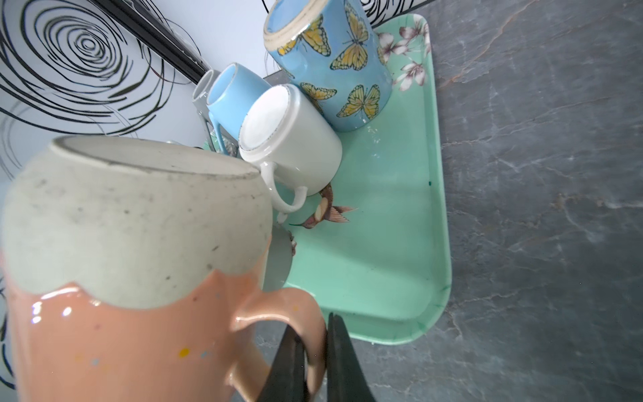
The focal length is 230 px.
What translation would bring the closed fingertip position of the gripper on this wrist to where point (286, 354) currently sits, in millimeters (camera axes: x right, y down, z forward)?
(-8, -5, -24)

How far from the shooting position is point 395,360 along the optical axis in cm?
15.5

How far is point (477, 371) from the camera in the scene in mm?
129

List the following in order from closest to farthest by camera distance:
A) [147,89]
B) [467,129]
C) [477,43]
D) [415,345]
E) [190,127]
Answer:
[415,345]
[467,129]
[477,43]
[147,89]
[190,127]

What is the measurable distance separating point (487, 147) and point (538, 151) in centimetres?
2.8

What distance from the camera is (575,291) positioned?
4.64 inches

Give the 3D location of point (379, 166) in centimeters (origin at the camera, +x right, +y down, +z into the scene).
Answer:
(6.2, -3.0, 21.6)

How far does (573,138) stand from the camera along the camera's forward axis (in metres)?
0.140

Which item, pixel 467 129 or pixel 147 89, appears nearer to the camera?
pixel 467 129

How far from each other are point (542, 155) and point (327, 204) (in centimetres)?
16.6

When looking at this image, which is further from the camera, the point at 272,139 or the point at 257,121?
the point at 257,121

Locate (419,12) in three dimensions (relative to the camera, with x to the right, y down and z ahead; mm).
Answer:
(124, -206, 265)

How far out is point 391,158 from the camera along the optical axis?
0.210 meters

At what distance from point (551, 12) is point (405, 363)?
270mm

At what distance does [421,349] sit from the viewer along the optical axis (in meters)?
0.148

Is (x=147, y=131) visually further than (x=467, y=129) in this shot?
Yes

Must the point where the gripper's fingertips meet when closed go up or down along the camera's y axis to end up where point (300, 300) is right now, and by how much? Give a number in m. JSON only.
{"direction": "up", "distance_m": 0.017}

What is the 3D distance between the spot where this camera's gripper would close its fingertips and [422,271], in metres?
0.103

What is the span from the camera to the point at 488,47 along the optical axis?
0.196m

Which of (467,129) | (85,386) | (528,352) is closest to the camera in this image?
(85,386)

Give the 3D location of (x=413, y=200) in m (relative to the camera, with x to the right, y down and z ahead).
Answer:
(0.081, 0.000, 0.183)

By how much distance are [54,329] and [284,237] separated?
0.612 ft

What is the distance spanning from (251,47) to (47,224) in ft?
1.691

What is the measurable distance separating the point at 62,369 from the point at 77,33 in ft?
2.034

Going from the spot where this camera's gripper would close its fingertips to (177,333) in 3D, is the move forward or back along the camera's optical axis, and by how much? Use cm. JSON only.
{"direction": "back", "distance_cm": 2.5}

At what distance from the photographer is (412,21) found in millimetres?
242

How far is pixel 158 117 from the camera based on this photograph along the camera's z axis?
0.524m
